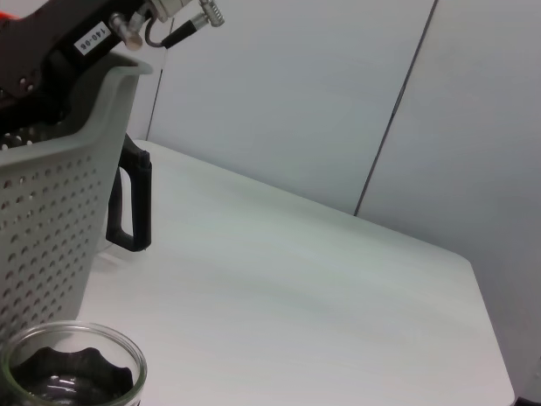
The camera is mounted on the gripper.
Looking at this photo, what's the depth of the point at (187,288), in millimetres? A rough figure will do.
The point at (187,288) appears at a camera distance of 485 millimeters.

Looking at this photo, what's the depth of the point at (527,244), in millimetres? A rough figure will do.
The point at (527,244) appears at a camera distance of 835 millimeters.

Looking at this photo, what's the depth of the point at (534,68), in millimetres? A rough figure will do.
The point at (534,68) appears at a camera distance of 778 millimeters.

Looking at this photo, what's the depth of the point at (434,150), in millimetres? A rough figure will do.
The point at (434,150) appears at a camera distance of 833 millimeters.

Looking at this photo, what's the depth of the point at (454,154), in millimetres? A rough figure will do.
The point at (454,154) appears at a camera distance of 827 millimeters.

Looking at this photo, what's the depth of the point at (126,73), in millimetres? A rough figure will do.
The point at (126,73) appears at a camera distance of 296 millimeters.

